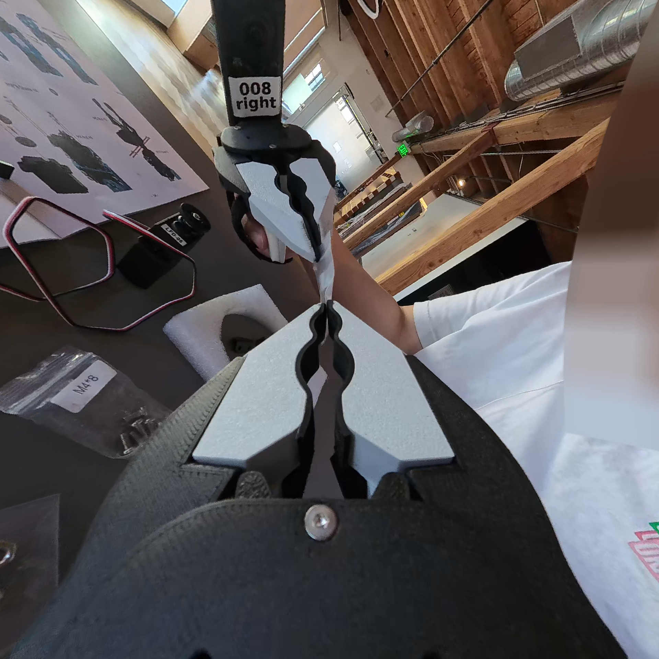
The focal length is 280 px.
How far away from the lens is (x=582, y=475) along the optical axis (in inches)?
9.09

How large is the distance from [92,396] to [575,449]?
350 millimetres

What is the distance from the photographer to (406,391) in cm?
8.2

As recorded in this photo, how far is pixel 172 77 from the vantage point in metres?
3.44

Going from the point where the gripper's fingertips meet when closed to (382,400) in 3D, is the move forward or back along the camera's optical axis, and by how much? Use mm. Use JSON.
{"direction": "back", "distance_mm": 73}

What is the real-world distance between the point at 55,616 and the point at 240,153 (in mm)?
243

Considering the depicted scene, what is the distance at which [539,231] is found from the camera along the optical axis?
4.27 meters

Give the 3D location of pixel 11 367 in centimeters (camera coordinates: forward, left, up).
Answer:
(10.6, 12.2, -1.5)

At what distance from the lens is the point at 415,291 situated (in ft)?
16.20

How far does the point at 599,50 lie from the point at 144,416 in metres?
2.91

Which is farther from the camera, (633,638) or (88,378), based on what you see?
(633,638)

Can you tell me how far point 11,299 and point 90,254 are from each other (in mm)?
51

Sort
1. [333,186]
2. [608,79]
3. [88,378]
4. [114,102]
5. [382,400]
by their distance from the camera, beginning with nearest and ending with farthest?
[382,400] → [88,378] → [333,186] → [114,102] → [608,79]

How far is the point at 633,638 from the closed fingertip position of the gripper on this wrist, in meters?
0.28

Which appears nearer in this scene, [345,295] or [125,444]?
[125,444]

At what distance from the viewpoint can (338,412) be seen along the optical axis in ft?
0.26

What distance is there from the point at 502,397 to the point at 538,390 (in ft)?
0.11

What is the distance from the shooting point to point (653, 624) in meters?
0.17

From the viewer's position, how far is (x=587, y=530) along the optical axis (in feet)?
0.69

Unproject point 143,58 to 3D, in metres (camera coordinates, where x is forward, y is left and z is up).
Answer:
(3.020, 2.034, 2.960)

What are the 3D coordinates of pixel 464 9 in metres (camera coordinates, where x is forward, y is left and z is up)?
(3.161, -1.548, 3.663)

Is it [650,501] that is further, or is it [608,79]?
[608,79]

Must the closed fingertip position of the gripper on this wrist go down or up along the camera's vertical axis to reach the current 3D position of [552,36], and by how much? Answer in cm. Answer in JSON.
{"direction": "up", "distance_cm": 200.2}

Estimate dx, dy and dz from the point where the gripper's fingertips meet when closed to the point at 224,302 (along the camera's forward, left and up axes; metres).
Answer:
(0.062, 0.081, 0.006)

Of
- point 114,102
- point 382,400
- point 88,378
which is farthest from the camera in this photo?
point 114,102

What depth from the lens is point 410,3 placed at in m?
4.43

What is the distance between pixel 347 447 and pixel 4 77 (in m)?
0.30
